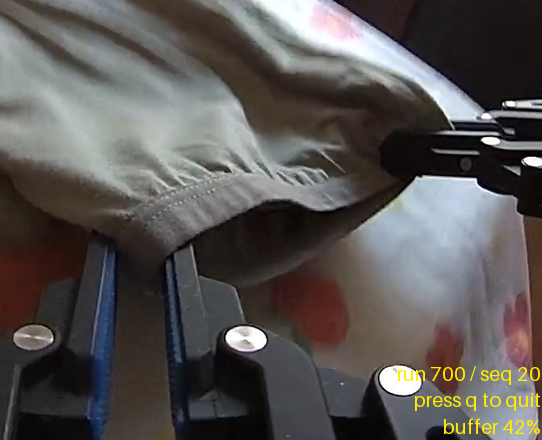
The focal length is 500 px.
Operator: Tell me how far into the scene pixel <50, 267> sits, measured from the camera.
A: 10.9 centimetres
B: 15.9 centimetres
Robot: B: 15.9 centimetres
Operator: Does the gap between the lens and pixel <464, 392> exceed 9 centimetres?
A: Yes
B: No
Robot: A: Yes
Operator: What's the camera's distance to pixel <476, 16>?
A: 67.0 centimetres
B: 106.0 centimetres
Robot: A: 67.0 centimetres
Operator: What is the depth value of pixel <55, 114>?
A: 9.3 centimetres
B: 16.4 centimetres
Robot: B: 16.4 centimetres
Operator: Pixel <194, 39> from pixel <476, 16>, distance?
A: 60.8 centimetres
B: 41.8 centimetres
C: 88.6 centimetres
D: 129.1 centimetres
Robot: A: 60.8 centimetres
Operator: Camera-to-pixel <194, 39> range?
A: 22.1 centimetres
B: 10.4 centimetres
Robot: A: 22.1 centimetres
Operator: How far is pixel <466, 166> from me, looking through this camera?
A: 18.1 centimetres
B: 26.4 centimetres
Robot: A: 18.1 centimetres
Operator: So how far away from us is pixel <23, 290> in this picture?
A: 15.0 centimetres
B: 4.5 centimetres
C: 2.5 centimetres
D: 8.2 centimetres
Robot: A: 15.0 centimetres
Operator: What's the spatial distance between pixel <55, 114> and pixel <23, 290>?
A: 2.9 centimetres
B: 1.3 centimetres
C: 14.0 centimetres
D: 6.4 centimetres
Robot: D: 6.4 centimetres
